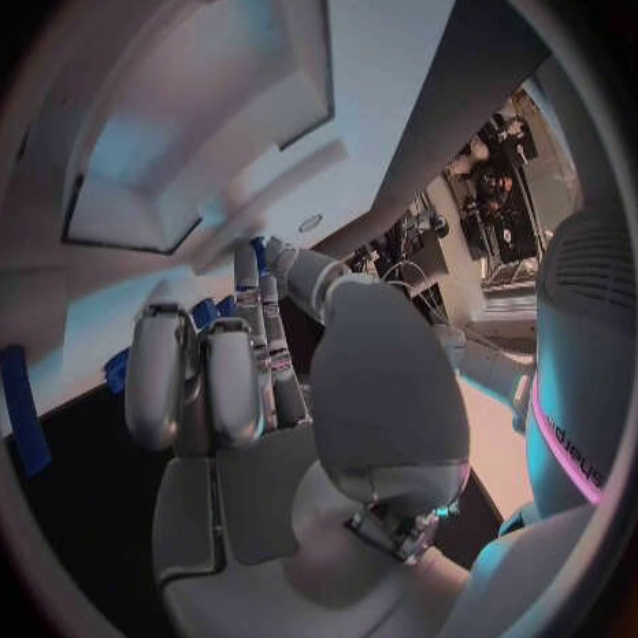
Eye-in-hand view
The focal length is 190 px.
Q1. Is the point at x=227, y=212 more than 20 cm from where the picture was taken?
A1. No

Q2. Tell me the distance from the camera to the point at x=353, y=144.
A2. 8.6 cm

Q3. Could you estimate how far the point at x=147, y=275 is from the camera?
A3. 7.4 cm

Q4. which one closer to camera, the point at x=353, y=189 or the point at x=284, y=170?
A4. The point at x=284, y=170

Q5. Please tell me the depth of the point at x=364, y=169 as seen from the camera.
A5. 11.9 cm

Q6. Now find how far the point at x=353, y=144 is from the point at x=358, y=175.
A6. 4.0 cm

